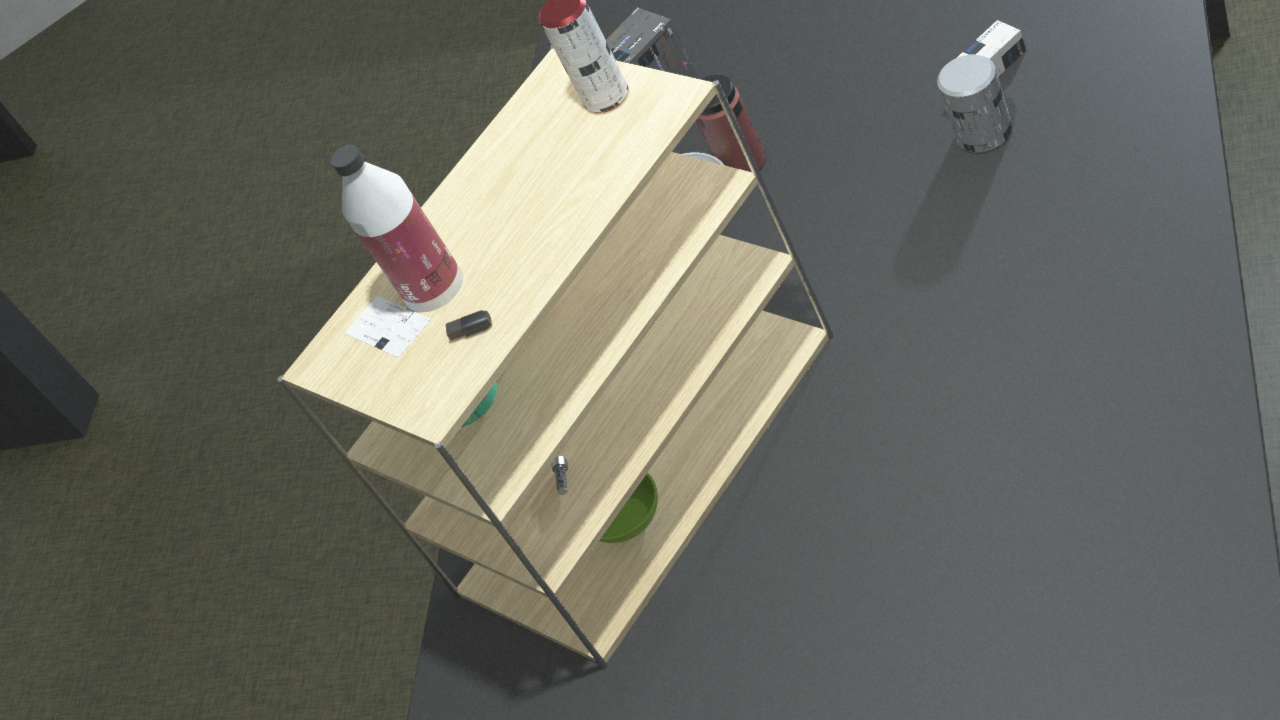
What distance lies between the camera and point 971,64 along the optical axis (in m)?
2.352

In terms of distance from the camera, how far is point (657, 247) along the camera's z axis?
2.077m

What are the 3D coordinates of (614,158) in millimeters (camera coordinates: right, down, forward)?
(-27, -213, 1974)

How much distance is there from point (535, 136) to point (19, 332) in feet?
7.001

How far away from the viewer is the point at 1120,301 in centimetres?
217.9

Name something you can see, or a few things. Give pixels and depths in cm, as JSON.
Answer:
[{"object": "jar", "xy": [722, 131], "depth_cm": 246.3}, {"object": "bottle", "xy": [396, 232], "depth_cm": 184.6}]

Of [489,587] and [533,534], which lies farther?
[489,587]

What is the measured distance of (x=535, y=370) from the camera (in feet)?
6.651

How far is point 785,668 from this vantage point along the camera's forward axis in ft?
6.674

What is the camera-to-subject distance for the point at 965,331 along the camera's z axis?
2.234 metres

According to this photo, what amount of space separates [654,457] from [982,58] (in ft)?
2.275

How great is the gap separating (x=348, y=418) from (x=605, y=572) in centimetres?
163.6

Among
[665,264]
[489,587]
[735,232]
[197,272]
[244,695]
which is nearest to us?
[665,264]

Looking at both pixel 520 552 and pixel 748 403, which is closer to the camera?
pixel 520 552

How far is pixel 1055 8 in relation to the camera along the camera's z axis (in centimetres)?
252.2

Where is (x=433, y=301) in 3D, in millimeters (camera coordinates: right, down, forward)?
(-212, -60, 1919)

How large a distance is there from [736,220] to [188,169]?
2321 millimetres

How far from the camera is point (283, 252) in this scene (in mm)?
4130
